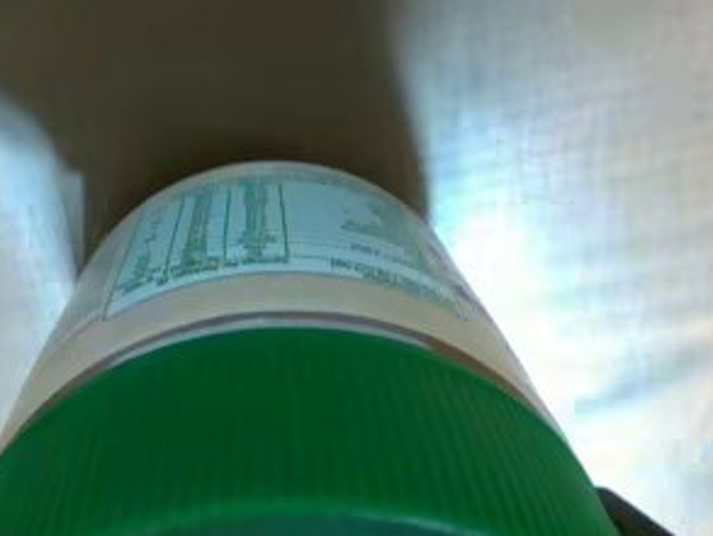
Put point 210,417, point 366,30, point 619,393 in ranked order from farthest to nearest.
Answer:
point 619,393 → point 366,30 → point 210,417

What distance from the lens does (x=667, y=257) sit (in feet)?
0.501

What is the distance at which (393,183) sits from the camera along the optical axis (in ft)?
0.435

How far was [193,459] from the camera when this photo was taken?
61mm

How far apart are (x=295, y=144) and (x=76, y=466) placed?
7.3 cm

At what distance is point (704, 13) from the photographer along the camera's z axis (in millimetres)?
125

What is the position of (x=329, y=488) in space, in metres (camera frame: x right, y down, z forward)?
(-0.002, 0.016, 0.058)

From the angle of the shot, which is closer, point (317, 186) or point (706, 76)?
point (317, 186)

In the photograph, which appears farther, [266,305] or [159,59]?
[159,59]

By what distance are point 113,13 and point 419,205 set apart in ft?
0.193

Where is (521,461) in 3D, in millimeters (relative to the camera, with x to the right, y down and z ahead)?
(14, 16, 69)

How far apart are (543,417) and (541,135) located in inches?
2.48

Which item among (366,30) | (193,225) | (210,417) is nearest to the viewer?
(210,417)

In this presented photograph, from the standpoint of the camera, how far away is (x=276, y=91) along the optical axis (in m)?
0.119

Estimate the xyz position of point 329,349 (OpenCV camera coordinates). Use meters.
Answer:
(-0.003, 0.007, 0.073)

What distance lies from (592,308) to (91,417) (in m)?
0.112

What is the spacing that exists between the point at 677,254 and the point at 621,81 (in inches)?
1.56

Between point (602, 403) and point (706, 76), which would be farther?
point (602, 403)

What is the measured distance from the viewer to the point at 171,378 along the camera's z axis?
69 millimetres

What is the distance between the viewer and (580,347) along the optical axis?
16.3 centimetres

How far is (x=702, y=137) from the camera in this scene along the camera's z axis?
0.138 meters

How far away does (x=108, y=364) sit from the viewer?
7.4 centimetres

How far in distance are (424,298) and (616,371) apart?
95 mm
